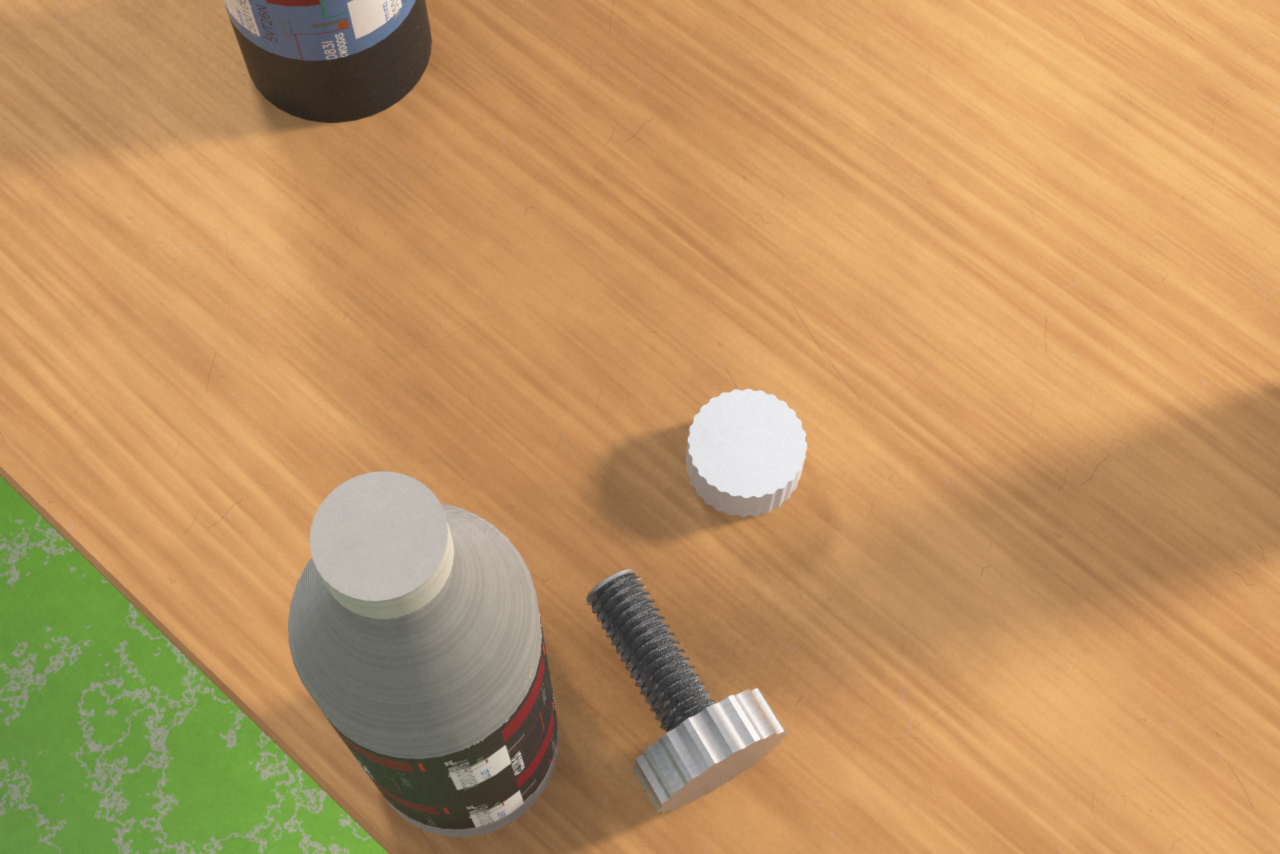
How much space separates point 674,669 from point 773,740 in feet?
0.126

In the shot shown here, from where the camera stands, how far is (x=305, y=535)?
549mm

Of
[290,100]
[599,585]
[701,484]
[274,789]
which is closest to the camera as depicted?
[599,585]

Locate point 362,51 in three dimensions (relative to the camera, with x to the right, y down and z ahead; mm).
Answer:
(-105, -142, 586)

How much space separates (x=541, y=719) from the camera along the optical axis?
1.464ft

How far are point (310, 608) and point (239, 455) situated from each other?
201mm

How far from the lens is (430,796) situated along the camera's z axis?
444 millimetres

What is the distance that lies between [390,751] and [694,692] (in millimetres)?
132

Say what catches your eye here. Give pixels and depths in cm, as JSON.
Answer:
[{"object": "cap", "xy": [745, 452], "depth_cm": 54.3}, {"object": "bottle", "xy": [426, 654], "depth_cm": 36.1}]

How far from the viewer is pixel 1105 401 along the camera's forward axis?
0.573m

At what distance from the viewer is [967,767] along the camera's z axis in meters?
0.517

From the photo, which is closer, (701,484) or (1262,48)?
(701,484)

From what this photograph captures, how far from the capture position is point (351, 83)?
60.0 centimetres

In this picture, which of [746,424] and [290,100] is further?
[290,100]

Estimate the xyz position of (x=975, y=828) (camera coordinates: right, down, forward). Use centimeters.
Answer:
(11.0, 13.1, 50.9)

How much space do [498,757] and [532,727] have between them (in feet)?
0.048

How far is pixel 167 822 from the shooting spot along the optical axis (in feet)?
4.062

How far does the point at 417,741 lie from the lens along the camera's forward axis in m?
0.381
